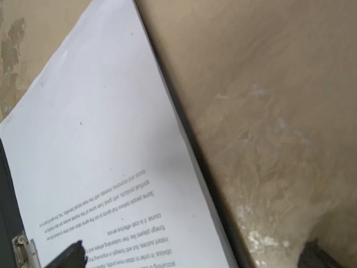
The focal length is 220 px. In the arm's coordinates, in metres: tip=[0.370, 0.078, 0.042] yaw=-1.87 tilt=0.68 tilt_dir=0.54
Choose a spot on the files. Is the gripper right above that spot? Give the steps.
Files: pixel (103, 142)
Going straight down, the gripper lands at: (218, 230)
Offset right in the image ≈ -0.091 m
Offset up in the image ≈ 0.041 m
Image right, in the arm's axes = (cos(yaw), sin(yaw)) = (cos(-1.87), sin(-1.87)) = (-0.295, -0.956)
Image up, in the arm's axes = (-sin(yaw), cos(yaw)) = (0.956, -0.295)
Move = offset right * image right + offset up * image up = -0.091 * (-0.295, -0.956) + 0.041 * (0.956, -0.295) = (0.066, 0.075) m
Target = tip + move = (0.370, 0.078) + (0.066, 0.075) = (0.436, 0.153) m
Distance to move = sqrt(0.066^2 + 0.075^2) = 0.100 m
Lined up (within 0.02 m)? 0.100 >= 0.02, so no
